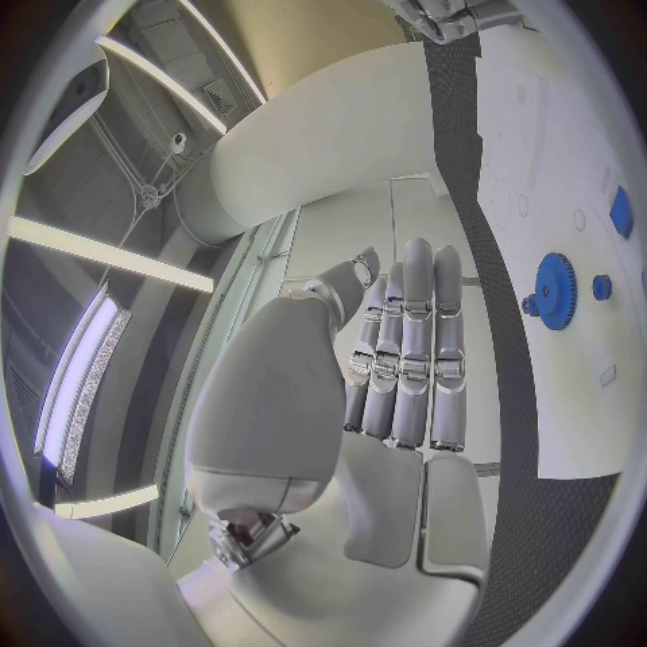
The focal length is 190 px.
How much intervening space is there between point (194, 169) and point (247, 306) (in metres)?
1.184

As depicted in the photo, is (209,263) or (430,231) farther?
(209,263)

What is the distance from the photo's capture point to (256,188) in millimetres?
1149

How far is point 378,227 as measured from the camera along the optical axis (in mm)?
1267

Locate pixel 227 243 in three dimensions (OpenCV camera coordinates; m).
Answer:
(-1.068, -0.708, 1.736)

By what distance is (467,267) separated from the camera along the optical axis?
92.2cm

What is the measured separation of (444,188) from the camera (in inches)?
43.29

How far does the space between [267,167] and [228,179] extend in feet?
1.150

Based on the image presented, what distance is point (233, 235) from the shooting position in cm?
161.1

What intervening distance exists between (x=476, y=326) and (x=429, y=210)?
0.781m

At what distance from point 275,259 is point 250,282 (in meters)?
0.340

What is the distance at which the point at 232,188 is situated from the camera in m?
1.148

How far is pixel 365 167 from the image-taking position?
97.1 centimetres

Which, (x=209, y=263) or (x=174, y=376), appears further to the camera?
(x=209, y=263)

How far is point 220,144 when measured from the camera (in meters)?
1.032

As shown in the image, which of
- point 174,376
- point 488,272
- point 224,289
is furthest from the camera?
point 224,289

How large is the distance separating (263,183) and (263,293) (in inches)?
32.79

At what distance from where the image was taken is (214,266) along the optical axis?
160.2 cm

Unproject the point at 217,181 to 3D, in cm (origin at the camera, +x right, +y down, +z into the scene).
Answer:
(-84.7, -90.0, 111.8)

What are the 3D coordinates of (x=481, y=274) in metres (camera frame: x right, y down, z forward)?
(0.324, -0.085, 0.295)

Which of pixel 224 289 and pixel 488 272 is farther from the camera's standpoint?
pixel 224 289

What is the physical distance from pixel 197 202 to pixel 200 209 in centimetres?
5.5

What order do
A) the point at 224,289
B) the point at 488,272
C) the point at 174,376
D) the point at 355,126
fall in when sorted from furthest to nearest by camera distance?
the point at 224,289
the point at 174,376
the point at 355,126
the point at 488,272
